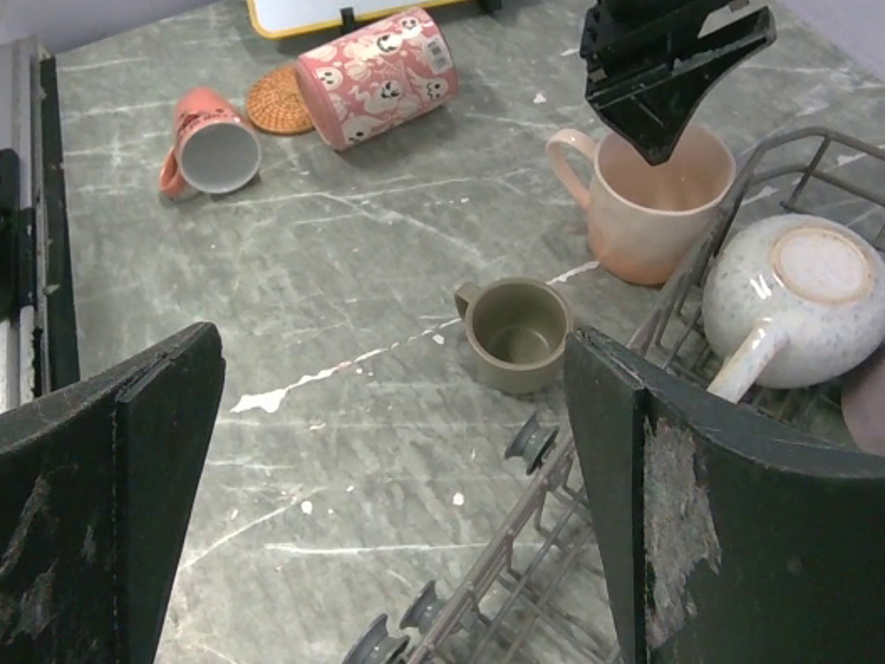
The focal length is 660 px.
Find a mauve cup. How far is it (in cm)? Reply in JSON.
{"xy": [381, 76], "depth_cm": 53.2}
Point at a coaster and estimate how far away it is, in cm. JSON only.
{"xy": [277, 109], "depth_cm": 62.4}
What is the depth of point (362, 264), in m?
0.515
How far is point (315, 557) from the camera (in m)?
0.393
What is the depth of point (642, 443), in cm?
10.1
